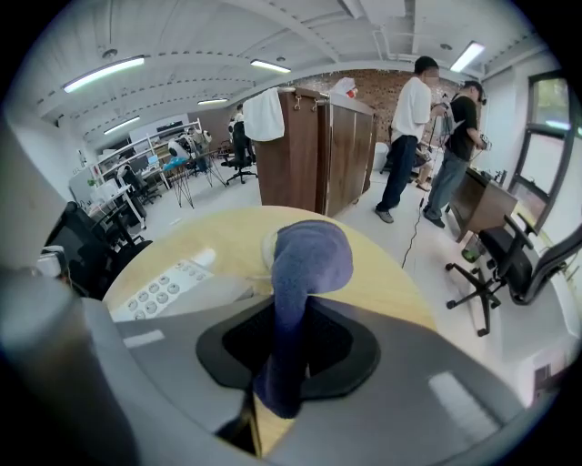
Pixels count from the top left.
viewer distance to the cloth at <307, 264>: 9.6 centimeters.
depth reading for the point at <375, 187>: 200.2 centimeters.
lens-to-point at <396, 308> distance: 12.6 centimeters.
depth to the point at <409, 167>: 102.1 centimeters.
